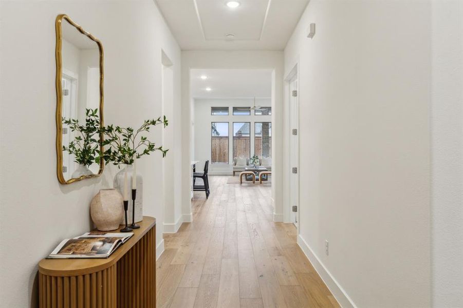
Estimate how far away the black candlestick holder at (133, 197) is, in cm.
179.2
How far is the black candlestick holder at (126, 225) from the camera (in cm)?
172.2
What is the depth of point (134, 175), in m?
1.821
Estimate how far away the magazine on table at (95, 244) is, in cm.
135.3
